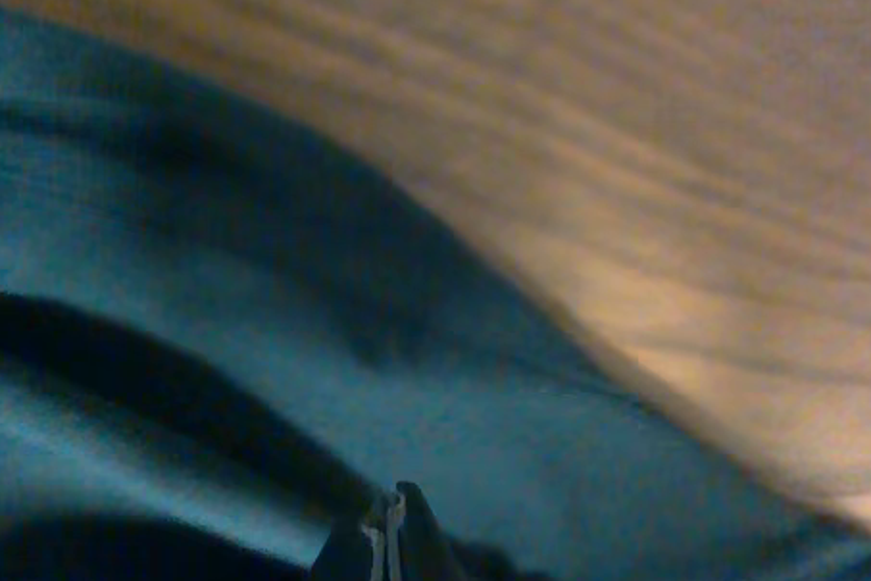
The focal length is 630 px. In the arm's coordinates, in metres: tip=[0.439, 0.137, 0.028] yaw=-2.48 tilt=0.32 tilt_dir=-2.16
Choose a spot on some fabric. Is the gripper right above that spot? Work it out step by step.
Fabric: at (143, 333)
Spot straight below the gripper: (326, 404)
Gap right in the picture ≈ -0.034 m
Gap up in the picture ≈ 0.019 m
Picture right, in the arm's axes = (cos(yaw), sin(yaw)) = (cos(-2.48), sin(-2.48)) = (-0.789, -0.614)
Picture up, in the arm's axes = (-sin(yaw), cos(yaw)) = (0.614, -0.789)
Move = gap right · picture right + gap up · picture up = -0.034 · (-0.789, -0.614) + 0.019 · (0.614, -0.789) = (0.038, 0.006) m
Target = tip + move = (0.439, 0.137) + (0.038, 0.006) = (0.477, 0.143) m
Distance to move = √(0.038² + 0.006²) = 0.038 m
Lined up (within 0.02 m)? 0.038 ≥ 0.02, so no
